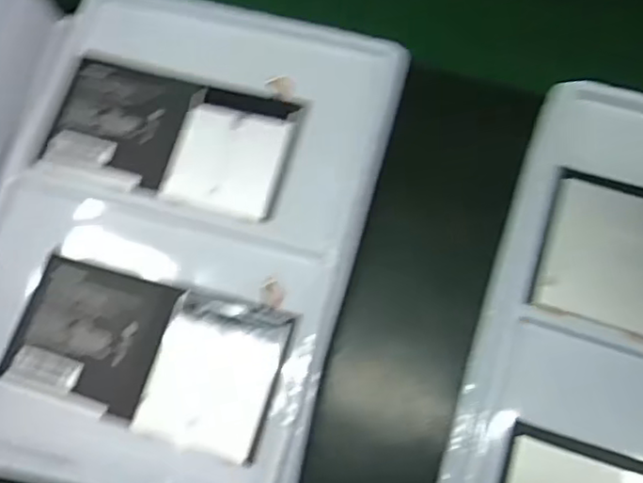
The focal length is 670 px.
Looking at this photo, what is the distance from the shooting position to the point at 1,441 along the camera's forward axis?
1.378 feet

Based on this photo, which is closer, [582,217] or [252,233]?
[582,217]

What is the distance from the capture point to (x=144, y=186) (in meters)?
0.456

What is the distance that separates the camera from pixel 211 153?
45.8 centimetres

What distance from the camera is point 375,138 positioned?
0.446 meters

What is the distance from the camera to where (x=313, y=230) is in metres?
0.434

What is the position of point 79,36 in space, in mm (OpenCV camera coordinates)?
(-178, -151, 489)

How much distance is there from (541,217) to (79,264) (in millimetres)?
298

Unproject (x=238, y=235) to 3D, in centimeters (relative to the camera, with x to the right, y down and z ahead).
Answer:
(-5.5, -0.4, 44.2)

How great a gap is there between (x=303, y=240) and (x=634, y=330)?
0.205 metres

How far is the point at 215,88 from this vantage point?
1.544 feet

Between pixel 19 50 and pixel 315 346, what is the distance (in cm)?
29.9

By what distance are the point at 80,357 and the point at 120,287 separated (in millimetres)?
49

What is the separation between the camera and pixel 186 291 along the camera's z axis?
0.432 metres

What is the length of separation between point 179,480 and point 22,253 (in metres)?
0.182

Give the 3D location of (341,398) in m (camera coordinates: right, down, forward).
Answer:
(0.014, 0.109, 0.466)

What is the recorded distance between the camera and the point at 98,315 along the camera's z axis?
0.433 m

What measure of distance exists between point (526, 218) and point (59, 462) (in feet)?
1.066

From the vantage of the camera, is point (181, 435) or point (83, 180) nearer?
point (181, 435)

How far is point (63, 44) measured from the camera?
19.22 inches

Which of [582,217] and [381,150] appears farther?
[381,150]
